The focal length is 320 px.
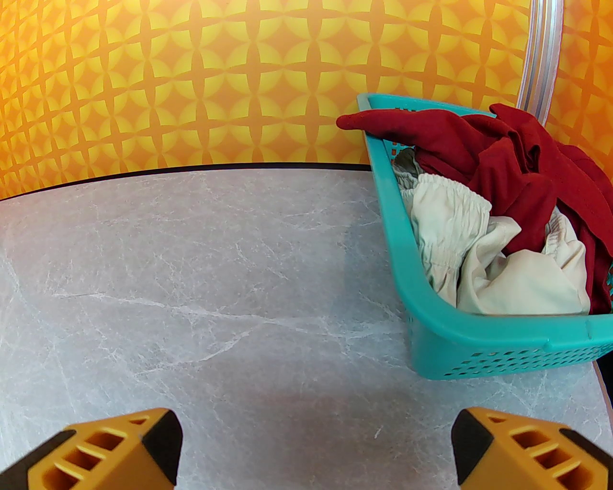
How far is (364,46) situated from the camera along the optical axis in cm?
31.8

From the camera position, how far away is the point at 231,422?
175 mm

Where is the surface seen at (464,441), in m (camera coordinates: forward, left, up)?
(0.077, -0.048, -0.055)

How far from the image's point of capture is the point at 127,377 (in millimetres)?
190

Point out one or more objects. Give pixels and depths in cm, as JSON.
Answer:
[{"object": "shirt", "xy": [503, 154], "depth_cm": 17.5}, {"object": "shorts", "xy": [503, 272], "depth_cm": 14.7}]

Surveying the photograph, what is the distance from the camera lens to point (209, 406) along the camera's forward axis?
0.182 metres

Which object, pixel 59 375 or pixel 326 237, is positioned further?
pixel 326 237

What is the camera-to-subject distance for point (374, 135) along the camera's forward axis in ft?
0.745

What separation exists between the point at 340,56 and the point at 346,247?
0.237m

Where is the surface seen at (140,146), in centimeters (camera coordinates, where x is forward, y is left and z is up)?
(40.4, 24.9, 17.0)

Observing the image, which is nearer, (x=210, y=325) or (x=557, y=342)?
(x=557, y=342)

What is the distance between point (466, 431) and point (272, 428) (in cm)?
12.8

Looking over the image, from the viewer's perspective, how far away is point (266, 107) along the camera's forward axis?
375 mm

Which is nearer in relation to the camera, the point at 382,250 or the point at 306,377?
the point at 306,377

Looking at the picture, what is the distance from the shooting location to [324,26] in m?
0.301

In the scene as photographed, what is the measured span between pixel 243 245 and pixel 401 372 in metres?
0.181

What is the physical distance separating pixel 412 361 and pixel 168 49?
436mm

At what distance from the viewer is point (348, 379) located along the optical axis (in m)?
0.200
